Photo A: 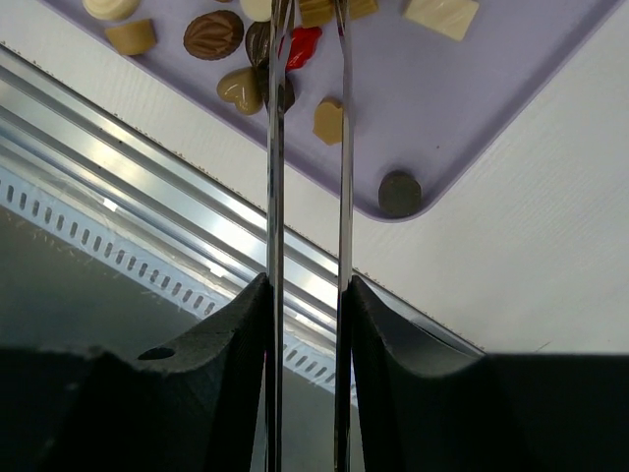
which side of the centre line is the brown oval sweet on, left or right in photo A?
left
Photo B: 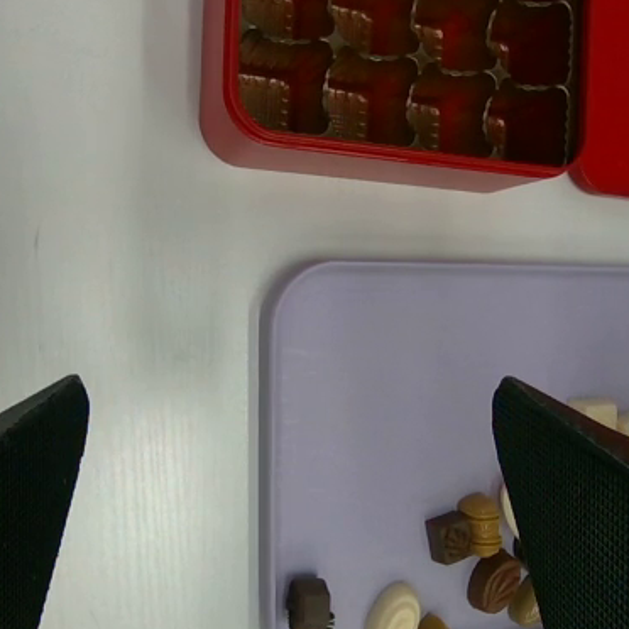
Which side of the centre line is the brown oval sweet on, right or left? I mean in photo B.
right
